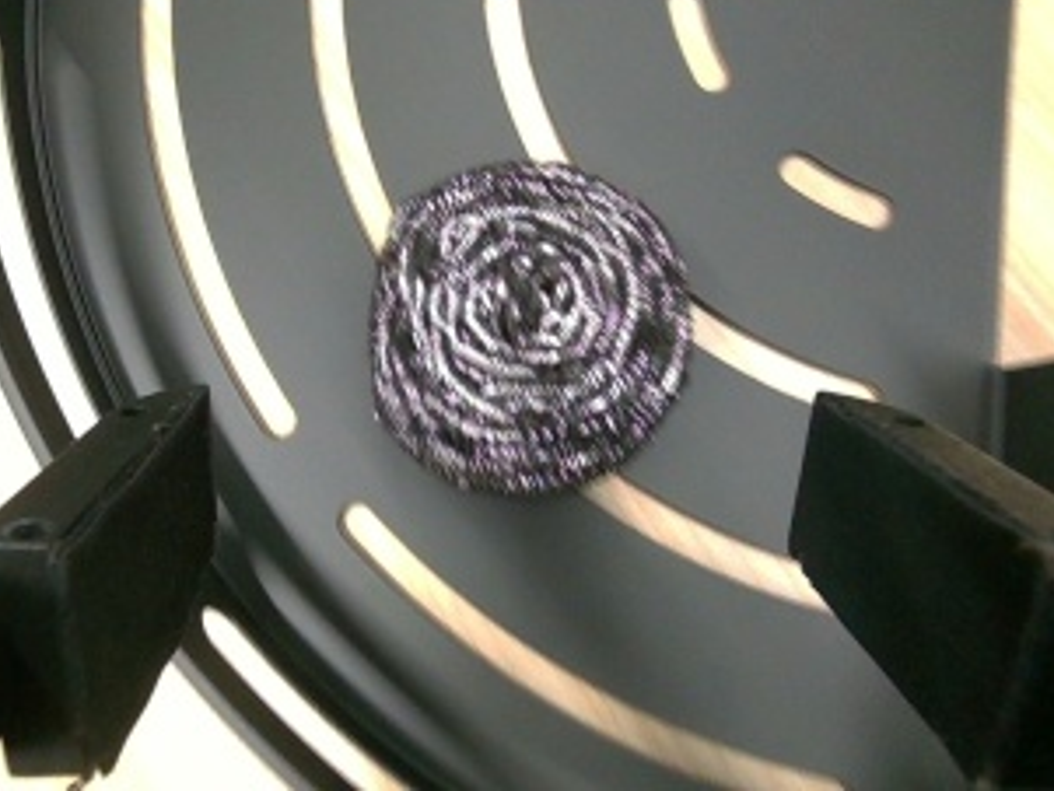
(1) Suppose you stand behind the camera facing the same way. Which shoulder, right or left, is the dark grey corner shower caddy closer to?
Solution: right
(2) If this camera image were flipped horizontally once, which side of the dark grey corner shower caddy would the round steel-wool scourer be on: right or left?
Solution: right
